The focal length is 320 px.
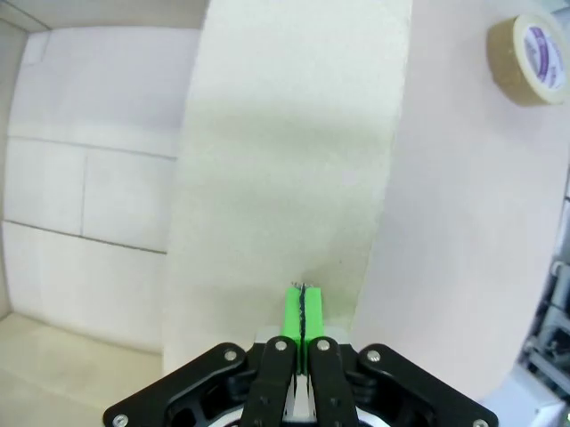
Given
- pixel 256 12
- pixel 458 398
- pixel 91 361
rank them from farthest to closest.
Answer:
pixel 91 361
pixel 256 12
pixel 458 398

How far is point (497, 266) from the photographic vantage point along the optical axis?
1.111 feet

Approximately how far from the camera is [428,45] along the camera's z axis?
282 millimetres

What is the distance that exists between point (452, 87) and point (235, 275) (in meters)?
0.290

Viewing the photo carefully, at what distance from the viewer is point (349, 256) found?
0.621ft

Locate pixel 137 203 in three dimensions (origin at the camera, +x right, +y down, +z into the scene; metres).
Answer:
(-0.144, -0.018, 0.290)

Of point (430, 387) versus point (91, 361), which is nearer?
point (430, 387)

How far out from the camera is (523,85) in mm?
256

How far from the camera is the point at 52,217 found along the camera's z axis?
0.283m

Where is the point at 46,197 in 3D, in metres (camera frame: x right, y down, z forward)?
(-0.257, -0.026, 0.278)

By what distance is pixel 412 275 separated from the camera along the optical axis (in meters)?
0.329

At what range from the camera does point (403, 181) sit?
308 mm

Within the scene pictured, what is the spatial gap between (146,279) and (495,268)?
40.3 cm

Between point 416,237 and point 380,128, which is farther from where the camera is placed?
point 416,237

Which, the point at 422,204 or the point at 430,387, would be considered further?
the point at 422,204

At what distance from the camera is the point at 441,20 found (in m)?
0.276

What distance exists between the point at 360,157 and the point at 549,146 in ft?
1.108

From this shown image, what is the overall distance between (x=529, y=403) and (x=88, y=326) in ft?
5.950

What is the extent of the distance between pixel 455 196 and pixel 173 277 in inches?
11.36

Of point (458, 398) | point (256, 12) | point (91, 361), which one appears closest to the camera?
point (458, 398)

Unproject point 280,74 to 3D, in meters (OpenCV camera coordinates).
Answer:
(-0.003, -0.084, 0.170)

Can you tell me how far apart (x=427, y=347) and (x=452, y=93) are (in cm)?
29.6

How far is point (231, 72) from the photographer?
17.0cm
